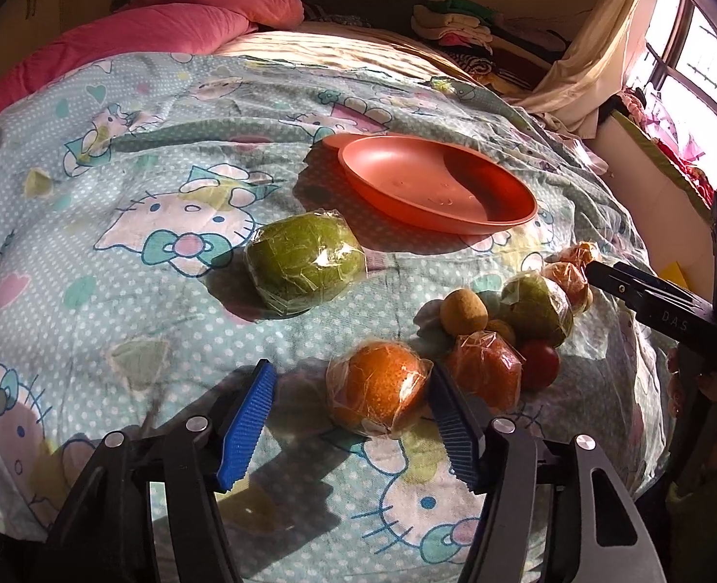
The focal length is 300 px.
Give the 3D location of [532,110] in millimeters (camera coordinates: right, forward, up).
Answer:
(904, 1148, 932)

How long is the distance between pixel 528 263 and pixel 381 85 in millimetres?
373

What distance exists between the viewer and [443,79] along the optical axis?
0.45 meters

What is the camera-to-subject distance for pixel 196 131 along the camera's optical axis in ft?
0.62

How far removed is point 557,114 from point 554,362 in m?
1.76

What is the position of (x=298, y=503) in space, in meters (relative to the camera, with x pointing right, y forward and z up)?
(-0.023, 0.095, -0.084)

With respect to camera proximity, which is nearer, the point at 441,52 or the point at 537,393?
the point at 537,393

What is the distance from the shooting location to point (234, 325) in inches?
4.90

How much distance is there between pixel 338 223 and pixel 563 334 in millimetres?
138

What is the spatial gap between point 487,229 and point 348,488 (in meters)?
0.15

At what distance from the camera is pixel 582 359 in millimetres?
156

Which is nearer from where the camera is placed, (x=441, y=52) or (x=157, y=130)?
(x=157, y=130)

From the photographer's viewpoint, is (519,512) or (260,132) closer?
(519,512)

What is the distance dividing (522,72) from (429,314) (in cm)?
180.9

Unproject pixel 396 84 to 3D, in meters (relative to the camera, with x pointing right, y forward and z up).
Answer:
(0.067, 0.417, 0.350)

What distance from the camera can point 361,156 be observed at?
0.694 ft

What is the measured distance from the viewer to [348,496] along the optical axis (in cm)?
10.1

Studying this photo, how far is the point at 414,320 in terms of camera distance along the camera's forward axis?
15.0 centimetres

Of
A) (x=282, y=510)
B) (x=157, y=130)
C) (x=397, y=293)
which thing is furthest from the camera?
(x=157, y=130)

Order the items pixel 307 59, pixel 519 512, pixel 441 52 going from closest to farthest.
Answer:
pixel 519 512 < pixel 307 59 < pixel 441 52

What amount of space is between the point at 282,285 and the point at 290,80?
34.3 cm

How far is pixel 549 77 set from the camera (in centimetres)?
106.0

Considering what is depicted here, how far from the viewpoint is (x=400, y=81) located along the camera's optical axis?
43.0cm
